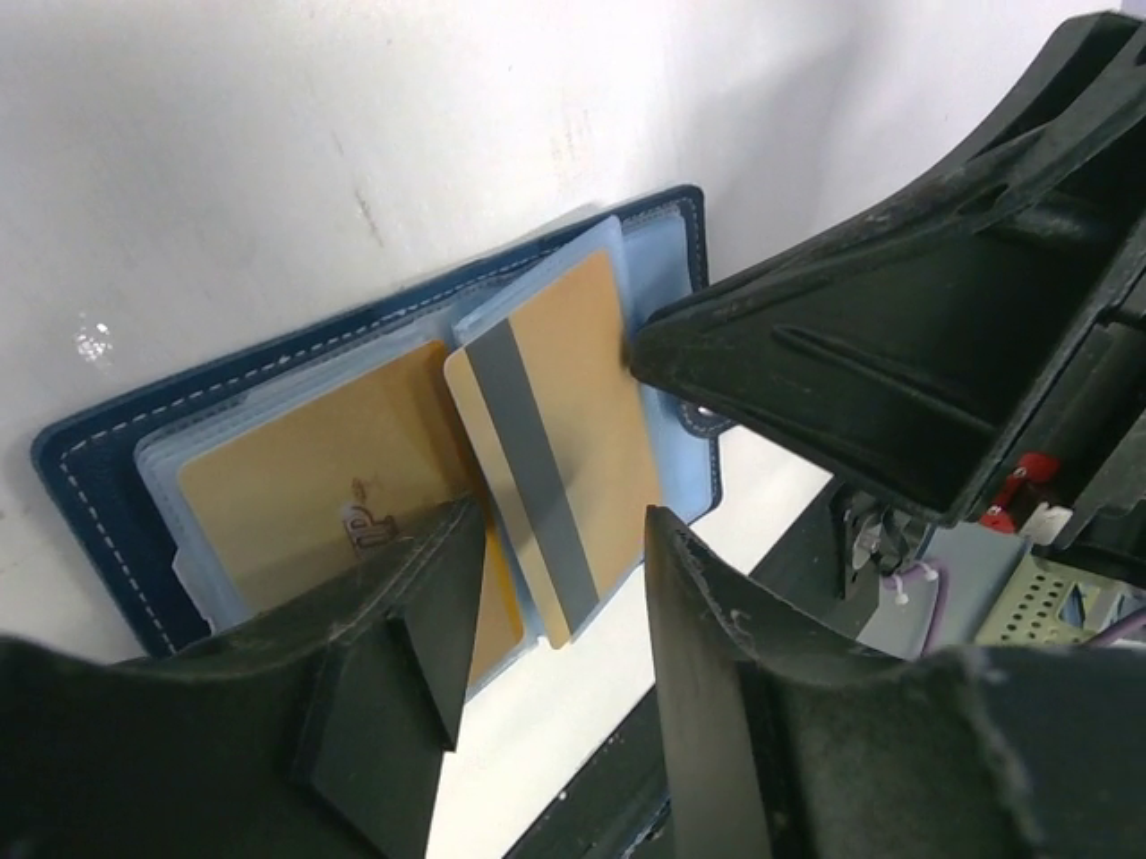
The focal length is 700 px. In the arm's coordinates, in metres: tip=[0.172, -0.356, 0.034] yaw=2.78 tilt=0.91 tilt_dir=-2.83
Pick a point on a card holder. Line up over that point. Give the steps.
Card holder: at (85, 455)
Going straight down, the gripper lands at: (512, 489)
Error right in the image ≈ -0.076 m
Error up in the image ≈ 0.029 m
Image right, in the arm's axes = (cos(yaw), sin(yaw)) = (cos(2.78), sin(2.78)) = (-0.935, 0.354)
Image up, in the arm's axes = (-sin(yaw), cos(yaw)) = (-0.354, -0.935)
Move = error right × image right + error up × image up = -0.076 × (-0.935, 0.354) + 0.029 × (-0.354, -0.935) = (0.061, -0.054) m
Target = tip + move = (0.172, -0.356) + (0.061, -0.054) = (0.233, -0.410) m
Distance to move = √(0.061² + (-0.054)²) = 0.081 m
Lined up before moving (within 0.02 m)? 0.081 ≥ 0.02, so no
